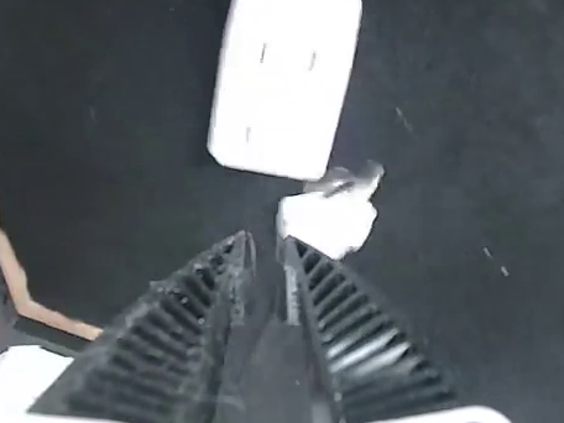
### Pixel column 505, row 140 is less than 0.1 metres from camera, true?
No

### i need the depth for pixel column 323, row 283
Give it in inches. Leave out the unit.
4.2

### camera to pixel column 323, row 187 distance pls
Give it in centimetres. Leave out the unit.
16.4

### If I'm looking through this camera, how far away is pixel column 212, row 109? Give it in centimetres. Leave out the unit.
15.5

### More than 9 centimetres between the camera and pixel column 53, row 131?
Yes

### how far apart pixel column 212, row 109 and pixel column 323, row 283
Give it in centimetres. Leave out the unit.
7.0

